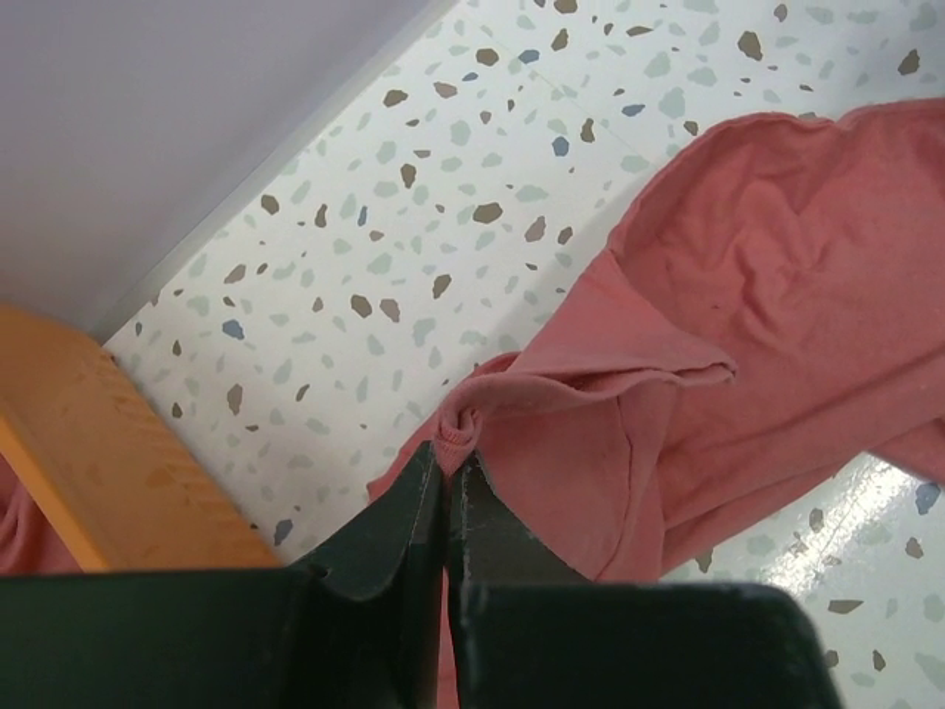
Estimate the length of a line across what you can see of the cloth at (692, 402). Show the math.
Real span ~ 19.3 cm
Endpoints: (628, 213), (736, 530)
Span in pixels = sqrt((736 - 628)**2 + (530 - 213)**2) = 335 px
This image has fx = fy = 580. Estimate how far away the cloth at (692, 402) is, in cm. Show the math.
Depth = focal length * real span / span in pixels = 580 * 19.3 / 335 = 33.4 cm
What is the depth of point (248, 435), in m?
0.414
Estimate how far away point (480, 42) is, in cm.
44.3
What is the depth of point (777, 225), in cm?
36.0
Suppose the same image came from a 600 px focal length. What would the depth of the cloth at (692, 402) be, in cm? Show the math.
Depth = focal length * real span / span in pixels = 600 * 19.3 / 335 = 34.6 cm
